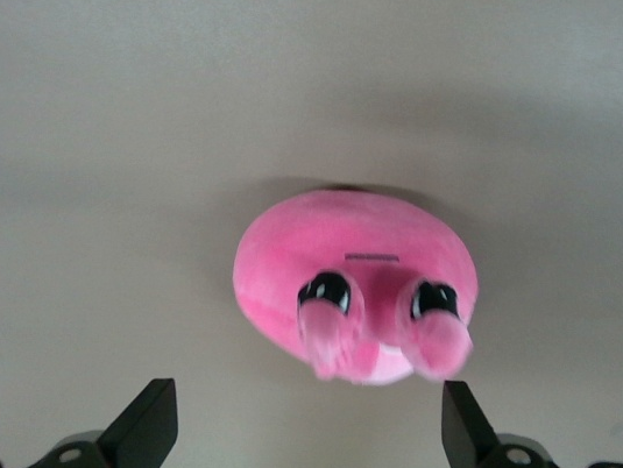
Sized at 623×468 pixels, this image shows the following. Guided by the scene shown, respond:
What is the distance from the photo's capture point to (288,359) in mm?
477

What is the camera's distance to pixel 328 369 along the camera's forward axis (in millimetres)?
238

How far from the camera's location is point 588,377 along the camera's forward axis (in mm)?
473

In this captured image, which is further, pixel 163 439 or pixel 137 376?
pixel 137 376

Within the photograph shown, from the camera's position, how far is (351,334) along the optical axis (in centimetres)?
24.1

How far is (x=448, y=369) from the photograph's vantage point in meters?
0.24

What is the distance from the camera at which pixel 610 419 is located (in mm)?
493

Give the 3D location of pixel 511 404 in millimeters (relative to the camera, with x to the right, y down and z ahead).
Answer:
(224, 191, 490)

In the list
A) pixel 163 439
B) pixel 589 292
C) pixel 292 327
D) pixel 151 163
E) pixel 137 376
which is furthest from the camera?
pixel 137 376

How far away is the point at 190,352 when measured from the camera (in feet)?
1.57

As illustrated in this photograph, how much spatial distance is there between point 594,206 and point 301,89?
28.8 cm

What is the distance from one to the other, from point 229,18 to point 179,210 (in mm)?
170

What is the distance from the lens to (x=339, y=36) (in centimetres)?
35.9

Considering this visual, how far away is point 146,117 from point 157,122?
0.01 m

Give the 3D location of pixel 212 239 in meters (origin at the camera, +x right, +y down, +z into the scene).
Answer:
(-0.092, 0.005, 0.429)

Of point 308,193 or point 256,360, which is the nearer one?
point 308,193

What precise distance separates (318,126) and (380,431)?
35.0 centimetres

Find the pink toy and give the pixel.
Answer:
(356, 284)
